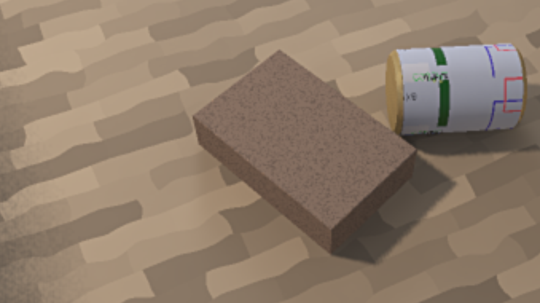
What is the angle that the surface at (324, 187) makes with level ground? approximately 0 degrees
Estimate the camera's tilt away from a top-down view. approximately 35 degrees
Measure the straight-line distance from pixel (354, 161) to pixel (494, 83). approximately 13 cm
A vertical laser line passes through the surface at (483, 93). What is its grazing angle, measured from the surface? approximately 44 degrees
